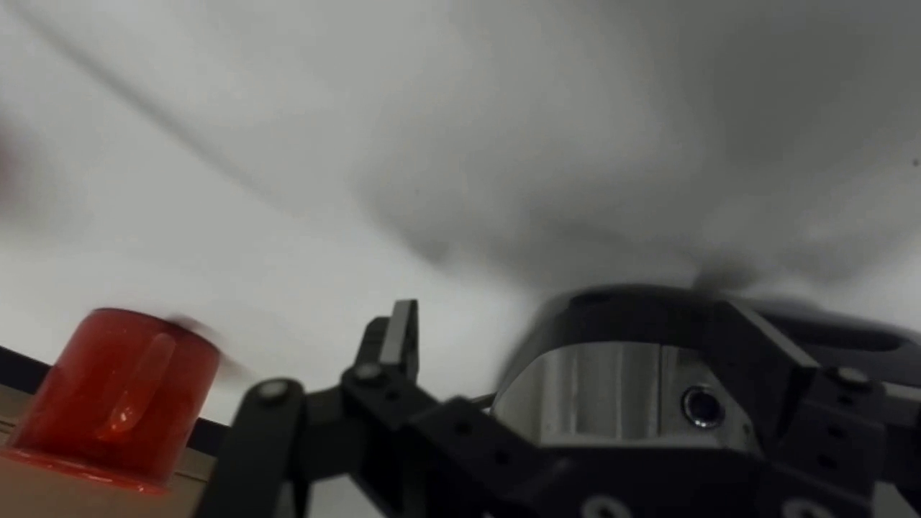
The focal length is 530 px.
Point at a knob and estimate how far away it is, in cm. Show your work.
Location: (701, 406)
Edge pixels: (688, 421), (714, 395)
Size in pixels = √((714 − 688)² + (421 − 395)²) = 37 px
True size ≈ 1.1 cm
Depth = focal length × true size / size in pixels = 530 × 1.1 / 37 = 15.8 cm
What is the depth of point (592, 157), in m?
0.133
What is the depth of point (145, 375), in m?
0.275
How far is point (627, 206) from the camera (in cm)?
14.5
